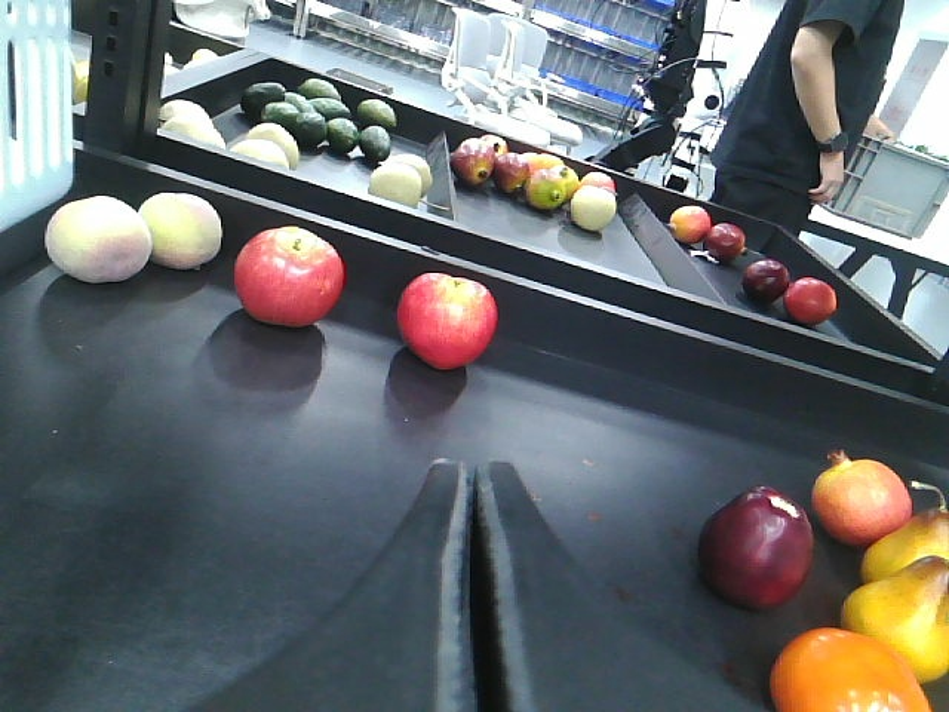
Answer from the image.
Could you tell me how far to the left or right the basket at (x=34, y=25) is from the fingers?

Around 0.25 m left.

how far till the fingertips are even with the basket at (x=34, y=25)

0.36 m ahead.

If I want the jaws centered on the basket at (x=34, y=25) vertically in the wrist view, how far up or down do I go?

Just 0.08 m up.

